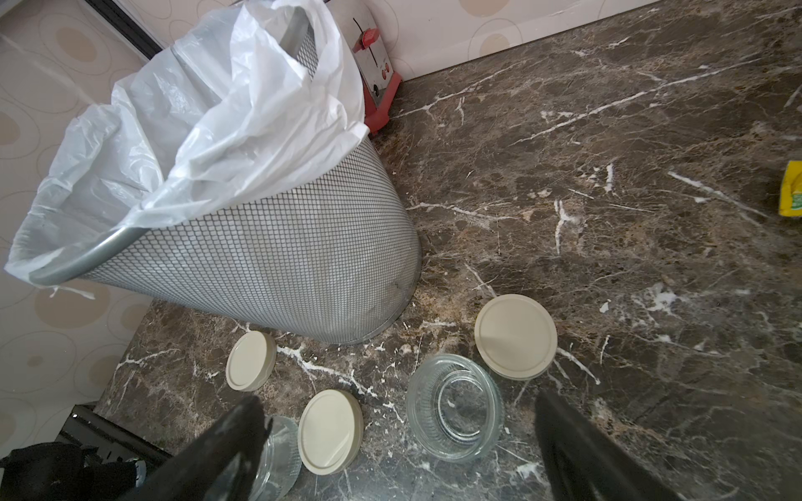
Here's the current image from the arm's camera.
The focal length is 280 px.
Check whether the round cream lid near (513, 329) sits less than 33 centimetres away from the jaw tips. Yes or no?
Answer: yes
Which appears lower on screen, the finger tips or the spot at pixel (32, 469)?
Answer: the spot at pixel (32, 469)
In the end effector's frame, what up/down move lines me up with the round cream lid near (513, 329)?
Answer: down 11.1 centimetres
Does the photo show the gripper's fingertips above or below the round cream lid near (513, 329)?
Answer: below
